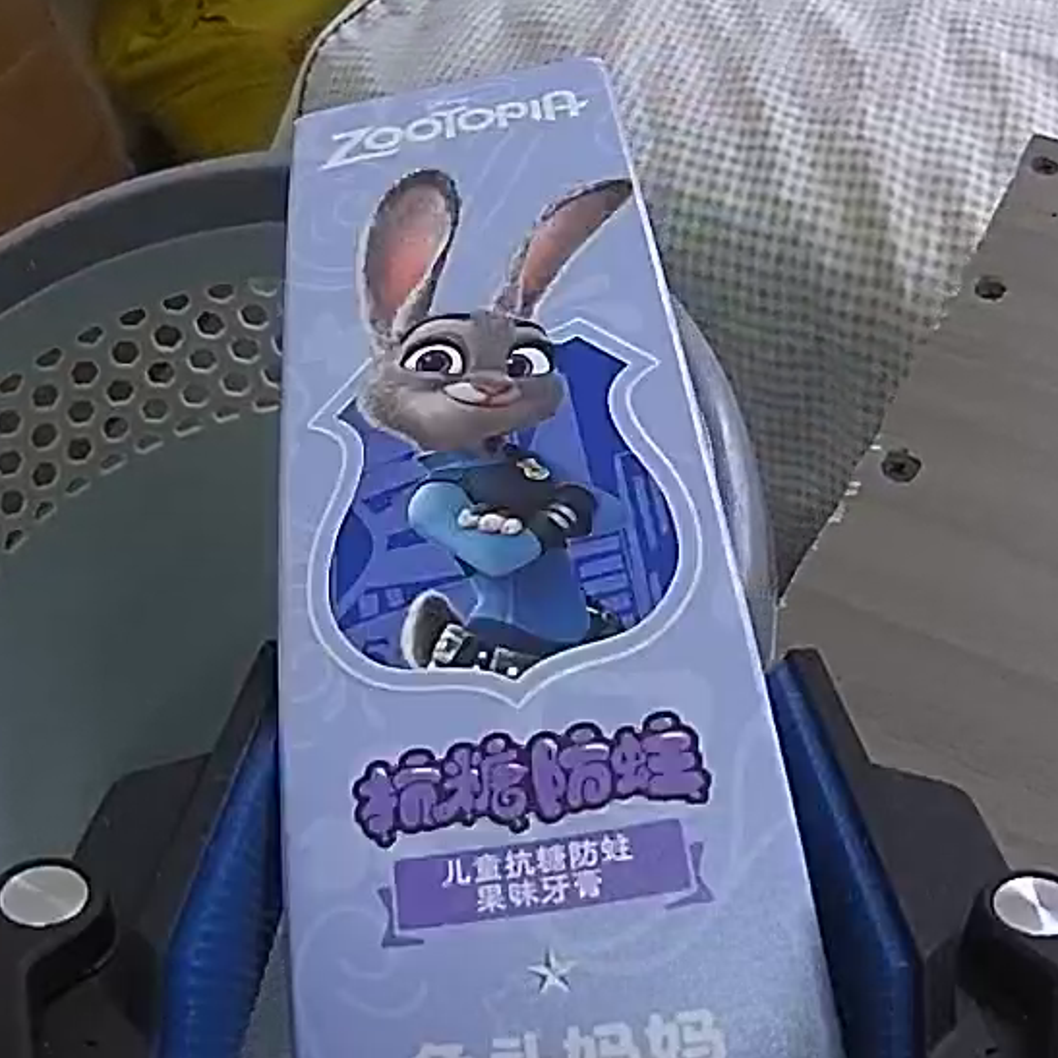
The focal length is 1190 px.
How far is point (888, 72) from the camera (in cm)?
46.8
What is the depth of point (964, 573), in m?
0.224
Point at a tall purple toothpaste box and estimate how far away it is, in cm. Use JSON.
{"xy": [565, 1041], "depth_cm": 7.9}
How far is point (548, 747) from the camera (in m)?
0.096
